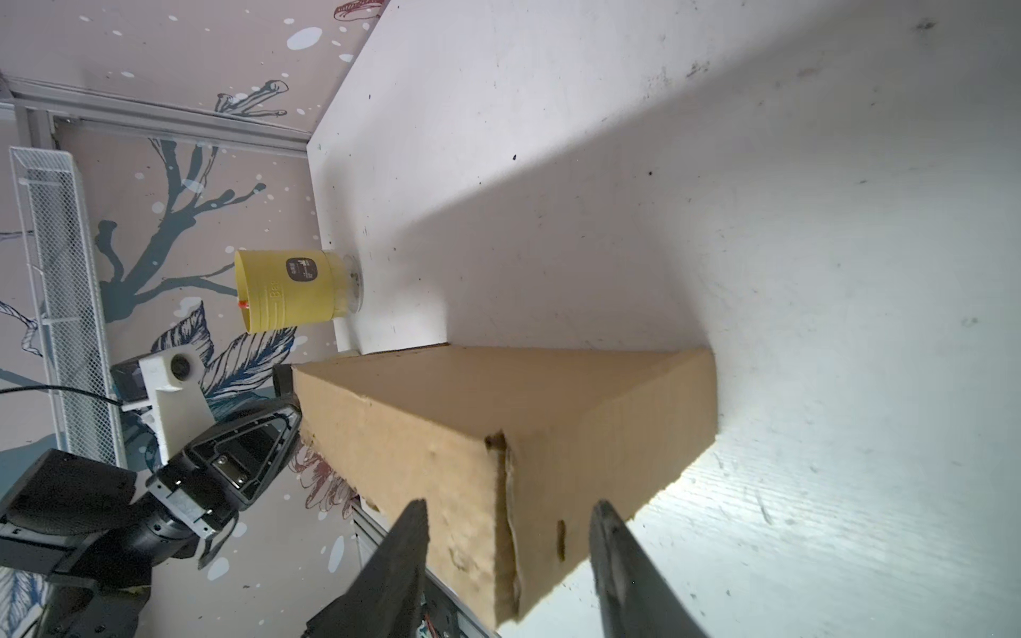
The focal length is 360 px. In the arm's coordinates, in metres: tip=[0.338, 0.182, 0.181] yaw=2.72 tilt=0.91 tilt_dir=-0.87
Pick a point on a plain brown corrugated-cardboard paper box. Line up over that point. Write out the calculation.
Plain brown corrugated-cardboard paper box: pixel (512, 435)
Spot straight below the gripper: (728, 383)
Error right in the picture ≈ -0.012 m
Error up in the picture ≈ 0.013 m (as if seen from straight overhead; perspective puts the point's pixel below the landing spot)
Picture right, in the arm's axes = (cos(yaw), sin(yaw)) = (cos(2.72), sin(2.72)) = (-0.912, 0.409)
Picture up, in the arm's axes = (-sin(yaw), cos(yaw)) = (-0.409, -0.912)
Move = error right × picture right + error up × picture up = -0.012 × (-0.912, 0.409) + 0.013 × (-0.409, -0.912) = (0.006, -0.017) m
Target = tip + move = (0.338, 0.182) + (0.006, -0.017) = (0.344, 0.165) m
Distance to move = √(0.006² + (-0.017)²) = 0.018 m
Lined up before moving (within 0.02 m)? 0.018 < 0.02, so yes
